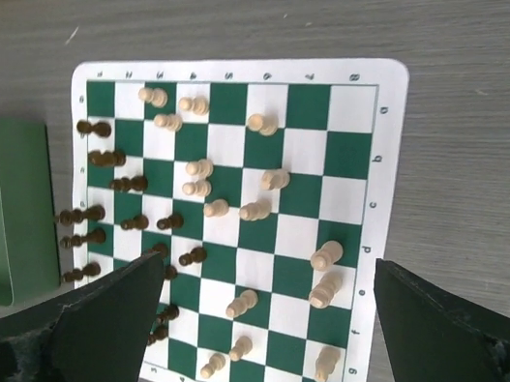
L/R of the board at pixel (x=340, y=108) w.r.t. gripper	Right.
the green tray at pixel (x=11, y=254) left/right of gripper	Left.
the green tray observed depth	38.7cm.
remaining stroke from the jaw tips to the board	18.3cm.
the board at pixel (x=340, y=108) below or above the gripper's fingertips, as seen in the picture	Above.
